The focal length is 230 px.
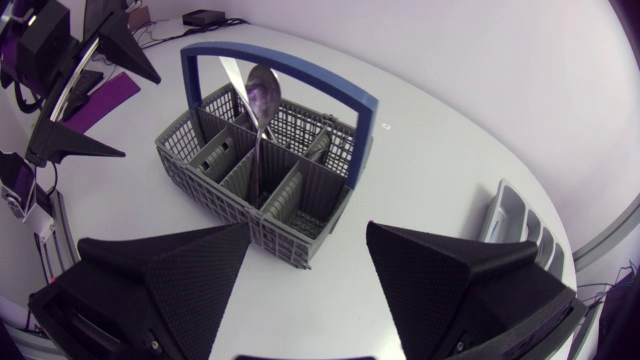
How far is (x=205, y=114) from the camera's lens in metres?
0.27

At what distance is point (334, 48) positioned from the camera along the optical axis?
71.0 centimetres

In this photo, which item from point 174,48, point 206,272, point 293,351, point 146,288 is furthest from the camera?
point 174,48

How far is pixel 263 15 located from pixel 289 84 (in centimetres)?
52.1

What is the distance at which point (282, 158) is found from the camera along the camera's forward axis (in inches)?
9.68

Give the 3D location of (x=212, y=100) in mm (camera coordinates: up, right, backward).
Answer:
(95, -137, -286)

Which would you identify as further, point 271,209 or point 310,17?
point 310,17

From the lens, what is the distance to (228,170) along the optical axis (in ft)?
0.94

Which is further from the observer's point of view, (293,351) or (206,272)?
(293,351)

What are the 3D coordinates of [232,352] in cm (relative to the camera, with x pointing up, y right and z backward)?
(-21.7, -9.2, -19.1)

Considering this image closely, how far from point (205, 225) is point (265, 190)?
0.10 metres

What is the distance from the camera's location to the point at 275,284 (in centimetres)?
25.4

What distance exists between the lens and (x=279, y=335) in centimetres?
21.3

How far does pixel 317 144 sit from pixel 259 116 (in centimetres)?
7.4

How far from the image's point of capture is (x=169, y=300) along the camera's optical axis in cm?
4.4

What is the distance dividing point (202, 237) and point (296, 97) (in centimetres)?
46.5

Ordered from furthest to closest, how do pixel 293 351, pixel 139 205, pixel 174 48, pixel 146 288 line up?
pixel 174 48 → pixel 139 205 → pixel 293 351 → pixel 146 288

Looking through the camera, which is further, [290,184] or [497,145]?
[497,145]

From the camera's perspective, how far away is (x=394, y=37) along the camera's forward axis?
0.56 metres

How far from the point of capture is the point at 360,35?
0.62 meters

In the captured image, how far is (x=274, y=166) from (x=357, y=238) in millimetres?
153

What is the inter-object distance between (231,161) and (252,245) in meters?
0.11

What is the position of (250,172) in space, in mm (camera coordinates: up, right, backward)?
(-5, -70, -258)
